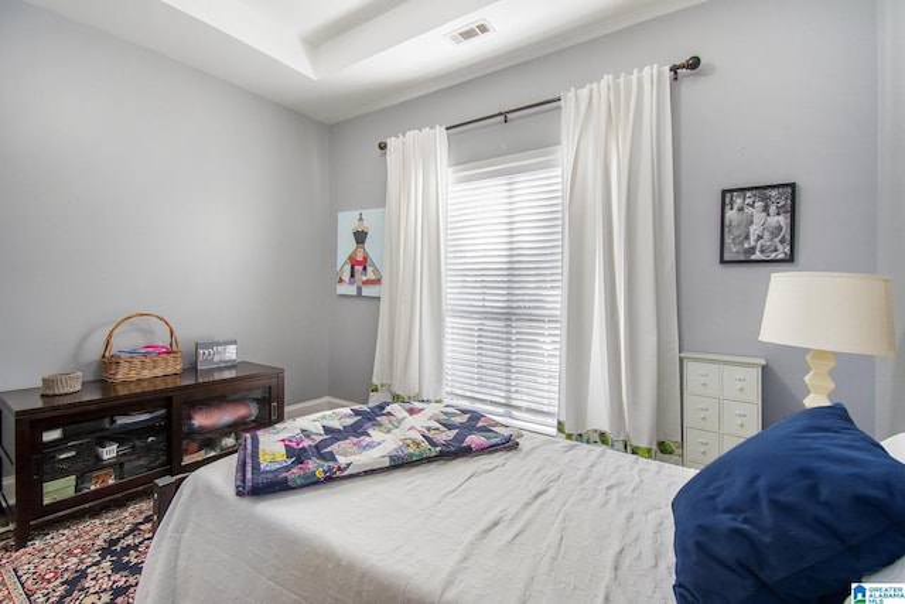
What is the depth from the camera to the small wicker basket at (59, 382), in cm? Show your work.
Edge pixels: (40, 386), (83, 381)
Physical span across the view ≈ 22.1 cm
Span in the image = √((83 - 40)² + (386 - 381)²) = 43 px
Focal length ≈ 400 px
Depth = focal length × physical span / span in the image = 400 × 22.1 / 43 = 205.6 cm
